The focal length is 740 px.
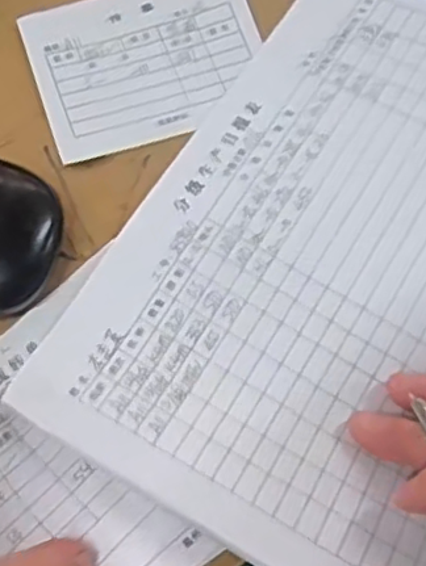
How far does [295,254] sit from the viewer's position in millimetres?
293

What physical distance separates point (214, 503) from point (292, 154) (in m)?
0.146

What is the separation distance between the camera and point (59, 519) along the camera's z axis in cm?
25.4

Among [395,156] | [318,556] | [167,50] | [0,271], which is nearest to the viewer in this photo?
[318,556]

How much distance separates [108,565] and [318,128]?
193 millimetres

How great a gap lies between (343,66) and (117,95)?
99 mm

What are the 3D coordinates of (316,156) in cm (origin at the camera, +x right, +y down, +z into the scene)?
(4.1, -5.1, 31.2)

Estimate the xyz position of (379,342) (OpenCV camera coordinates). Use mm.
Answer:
(61, 23, 284)

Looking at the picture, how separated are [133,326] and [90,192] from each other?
69 millimetres

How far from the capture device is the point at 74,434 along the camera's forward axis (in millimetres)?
254

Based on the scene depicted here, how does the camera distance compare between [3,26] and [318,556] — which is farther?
[3,26]

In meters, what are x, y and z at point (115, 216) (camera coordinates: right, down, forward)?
(-0.041, -0.028, 0.309)

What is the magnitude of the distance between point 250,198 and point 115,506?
0.427 feet

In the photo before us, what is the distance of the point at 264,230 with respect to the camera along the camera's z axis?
0.296 metres

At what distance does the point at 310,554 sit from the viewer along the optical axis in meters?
0.241

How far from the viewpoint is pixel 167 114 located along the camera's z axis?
1.087ft

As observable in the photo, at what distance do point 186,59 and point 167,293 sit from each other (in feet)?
0.403

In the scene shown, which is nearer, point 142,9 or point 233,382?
point 233,382

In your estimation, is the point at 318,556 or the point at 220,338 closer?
the point at 318,556

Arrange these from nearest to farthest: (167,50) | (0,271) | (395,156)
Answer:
(0,271)
(395,156)
(167,50)

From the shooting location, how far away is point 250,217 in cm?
29.7

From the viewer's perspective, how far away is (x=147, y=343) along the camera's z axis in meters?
0.276

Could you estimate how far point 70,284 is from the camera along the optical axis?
0.957ft
